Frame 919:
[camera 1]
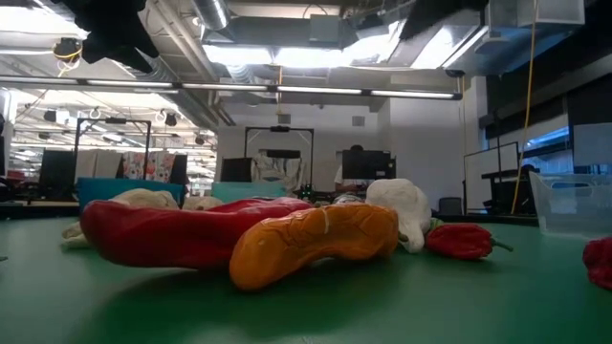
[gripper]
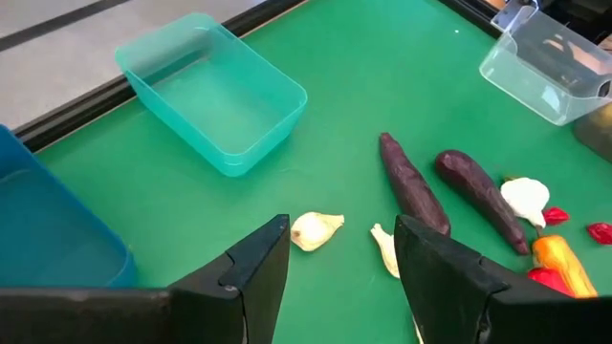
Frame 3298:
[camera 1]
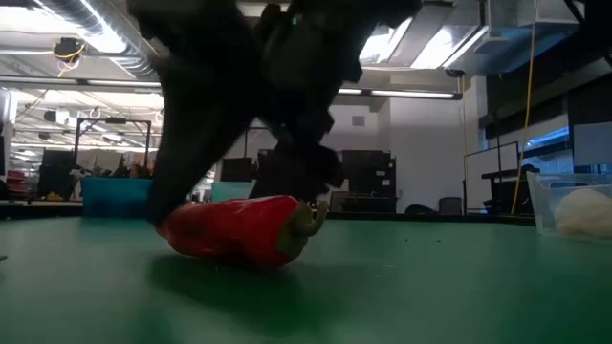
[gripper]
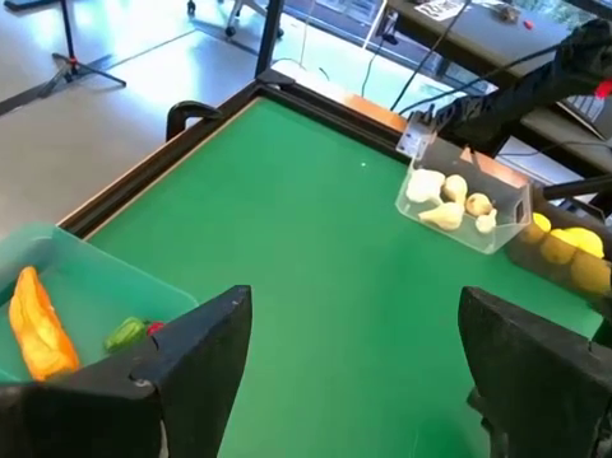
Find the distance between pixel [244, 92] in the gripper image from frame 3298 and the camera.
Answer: ~74.5 cm
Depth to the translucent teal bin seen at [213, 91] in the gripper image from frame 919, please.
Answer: ~39.8 cm
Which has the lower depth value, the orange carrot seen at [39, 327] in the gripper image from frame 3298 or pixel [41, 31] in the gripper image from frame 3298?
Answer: the orange carrot seen at [39, 327] in the gripper image from frame 3298
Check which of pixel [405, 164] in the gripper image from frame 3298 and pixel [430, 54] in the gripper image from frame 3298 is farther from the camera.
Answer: pixel [430, 54] in the gripper image from frame 3298
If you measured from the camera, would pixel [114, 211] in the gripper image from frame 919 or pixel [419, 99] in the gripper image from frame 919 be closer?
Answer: pixel [114, 211] in the gripper image from frame 919
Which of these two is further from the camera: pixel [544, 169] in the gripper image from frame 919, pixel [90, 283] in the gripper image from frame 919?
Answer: pixel [544, 169] in the gripper image from frame 919
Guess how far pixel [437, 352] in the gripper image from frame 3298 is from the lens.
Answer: ~48.9 cm
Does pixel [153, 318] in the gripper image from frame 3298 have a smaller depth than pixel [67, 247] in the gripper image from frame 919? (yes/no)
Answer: no
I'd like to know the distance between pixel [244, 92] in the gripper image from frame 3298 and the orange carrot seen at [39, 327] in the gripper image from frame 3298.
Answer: ~51.9 cm
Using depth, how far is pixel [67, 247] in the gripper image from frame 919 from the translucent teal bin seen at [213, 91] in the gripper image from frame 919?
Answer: ~23.2 cm
